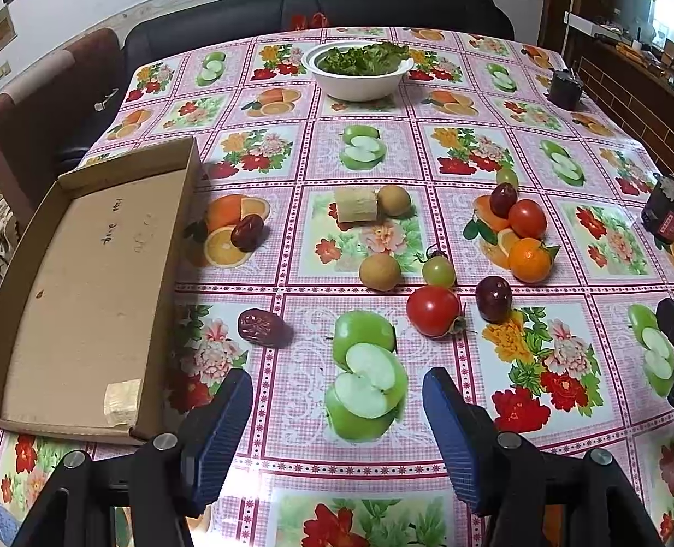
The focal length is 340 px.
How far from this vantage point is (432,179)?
30.7 cm

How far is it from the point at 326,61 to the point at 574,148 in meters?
0.353

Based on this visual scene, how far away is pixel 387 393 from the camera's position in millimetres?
189

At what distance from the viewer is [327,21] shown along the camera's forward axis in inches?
42.44

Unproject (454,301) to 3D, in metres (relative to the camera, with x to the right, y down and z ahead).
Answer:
(0.072, 0.017, 0.197)

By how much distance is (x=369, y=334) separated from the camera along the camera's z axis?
0.214 m

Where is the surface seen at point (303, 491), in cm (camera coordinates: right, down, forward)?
(-1.8, 11.7, 15.3)

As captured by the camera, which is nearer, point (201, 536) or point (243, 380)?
point (243, 380)

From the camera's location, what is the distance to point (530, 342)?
20.0cm

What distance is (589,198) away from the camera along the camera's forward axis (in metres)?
0.288

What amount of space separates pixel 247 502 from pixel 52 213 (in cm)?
38.2

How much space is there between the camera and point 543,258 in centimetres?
21.1

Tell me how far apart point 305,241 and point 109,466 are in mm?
221

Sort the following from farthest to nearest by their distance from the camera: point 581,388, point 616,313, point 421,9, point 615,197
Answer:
point 421,9 → point 615,197 → point 616,313 → point 581,388

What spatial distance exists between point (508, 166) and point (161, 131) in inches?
17.70

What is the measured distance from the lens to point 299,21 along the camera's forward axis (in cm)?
108.8

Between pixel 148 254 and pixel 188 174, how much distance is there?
8.2 centimetres

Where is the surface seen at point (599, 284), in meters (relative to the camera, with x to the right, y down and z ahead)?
(0.224, 0.007, 0.224)

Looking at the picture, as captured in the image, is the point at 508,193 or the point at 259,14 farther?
the point at 259,14

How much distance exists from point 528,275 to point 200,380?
0.240 m

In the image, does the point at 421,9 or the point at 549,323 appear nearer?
the point at 549,323

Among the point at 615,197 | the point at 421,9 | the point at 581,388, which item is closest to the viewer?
the point at 581,388

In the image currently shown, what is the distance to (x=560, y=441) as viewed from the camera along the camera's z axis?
153 mm
